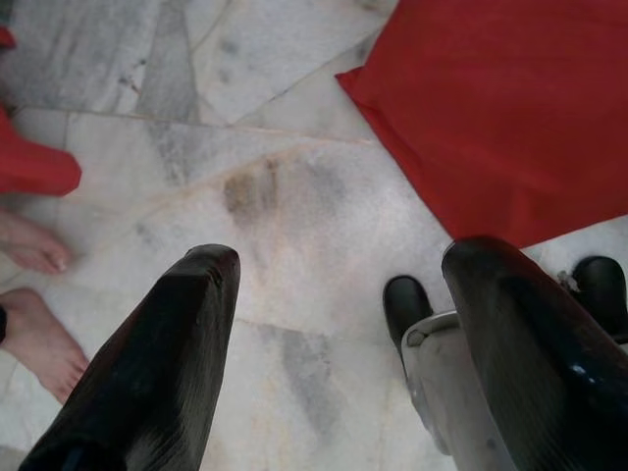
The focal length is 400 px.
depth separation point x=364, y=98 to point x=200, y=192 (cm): 8.9
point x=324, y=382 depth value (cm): 63.9
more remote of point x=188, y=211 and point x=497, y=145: point x=188, y=211
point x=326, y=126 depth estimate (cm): 64.1
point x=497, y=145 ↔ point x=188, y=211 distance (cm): 48.6
